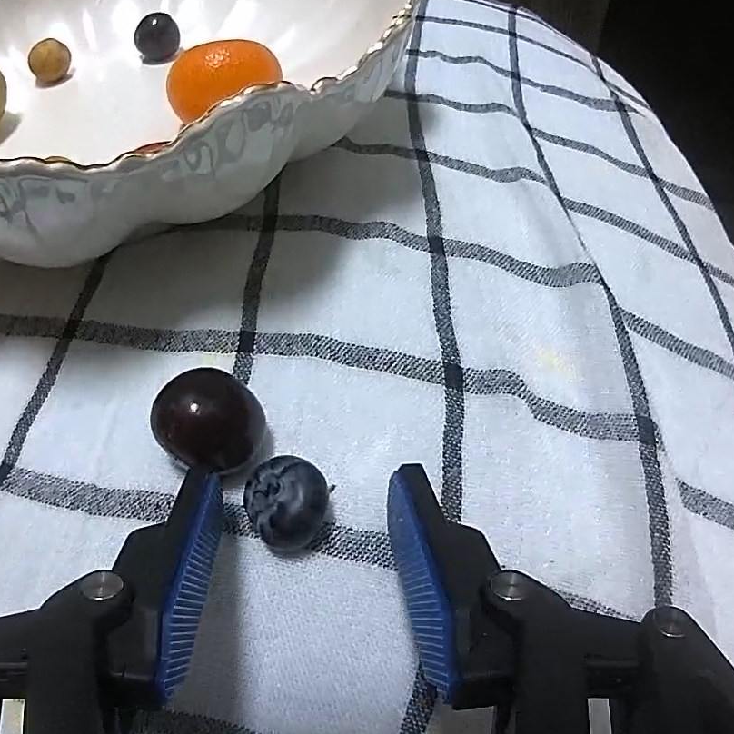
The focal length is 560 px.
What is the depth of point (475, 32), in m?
0.295
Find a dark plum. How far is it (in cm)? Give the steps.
Pixel: (209, 415)
Edges: (152, 404), (263, 435)
Span in the image = √((263 - 152)² + (435 - 404)²) = 115 px
Real span ≈ 2.8 cm
Depth = focal length × real span / span in the image = 560 × 2.8 / 115 = 13.6 cm
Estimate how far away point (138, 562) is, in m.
0.081
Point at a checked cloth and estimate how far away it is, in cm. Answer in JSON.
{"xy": [570, 339], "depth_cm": 15.3}
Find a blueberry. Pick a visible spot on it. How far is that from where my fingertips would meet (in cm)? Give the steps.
Where the fingertips would meet: pixel (308, 484), depth ≈ 12.9 cm
Blueberry: pixel (285, 503), depth ≈ 11.8 cm
Forward = object depth - fingertip depth = 11.8 - 12.9 = -1.1 cm
Right of the fingertips ≈ -0.5 cm
Down from the fingertips ≈ 0.1 cm
Distance = √(forward² + right² + down²) = √((-1.1)² + (-0.5)² + 0.1²) = 1.2 cm
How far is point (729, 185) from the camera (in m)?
0.445
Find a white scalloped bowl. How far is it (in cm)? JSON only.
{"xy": [114, 210], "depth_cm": 14.0}
